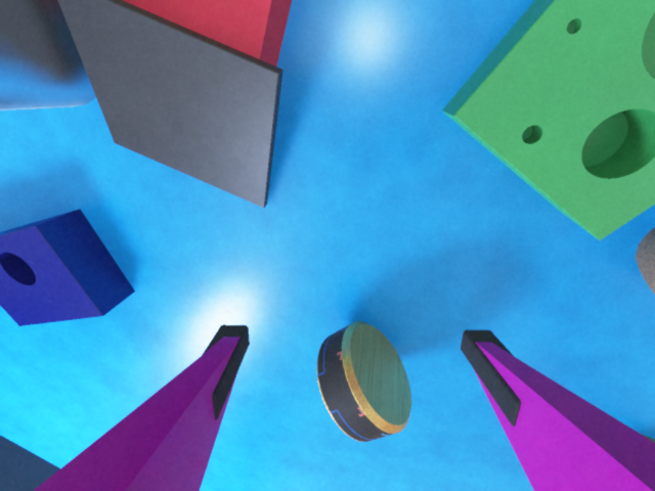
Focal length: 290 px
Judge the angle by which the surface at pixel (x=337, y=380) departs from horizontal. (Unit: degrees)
50

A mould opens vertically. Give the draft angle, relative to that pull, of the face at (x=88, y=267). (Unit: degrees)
0

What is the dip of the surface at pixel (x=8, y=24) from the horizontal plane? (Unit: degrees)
90

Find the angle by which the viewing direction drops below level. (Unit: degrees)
60

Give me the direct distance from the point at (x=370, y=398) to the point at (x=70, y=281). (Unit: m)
0.28

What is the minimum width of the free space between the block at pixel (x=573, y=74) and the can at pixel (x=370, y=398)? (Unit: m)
0.15

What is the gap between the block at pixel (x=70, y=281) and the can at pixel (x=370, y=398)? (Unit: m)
0.21

